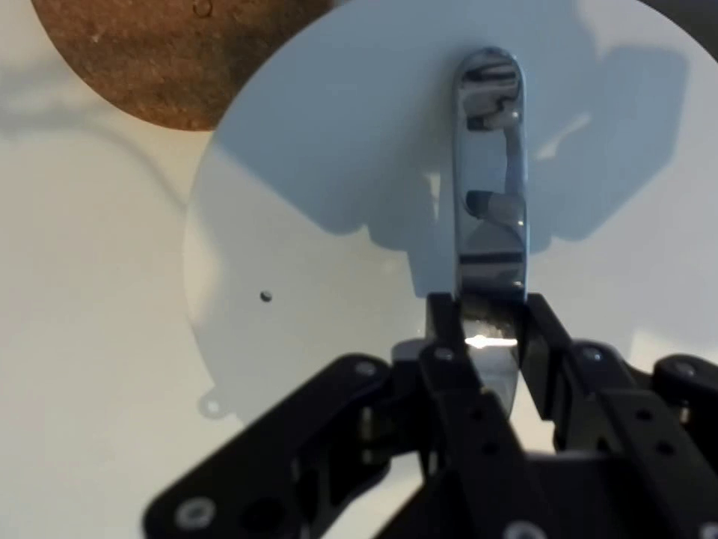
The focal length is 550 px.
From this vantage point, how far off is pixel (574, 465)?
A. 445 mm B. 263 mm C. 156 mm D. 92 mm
D
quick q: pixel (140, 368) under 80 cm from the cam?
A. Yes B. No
A
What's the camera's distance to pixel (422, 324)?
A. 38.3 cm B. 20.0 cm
B
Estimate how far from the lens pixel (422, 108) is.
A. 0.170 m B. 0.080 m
A
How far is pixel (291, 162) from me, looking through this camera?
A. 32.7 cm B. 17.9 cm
B
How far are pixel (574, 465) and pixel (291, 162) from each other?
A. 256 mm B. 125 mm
B
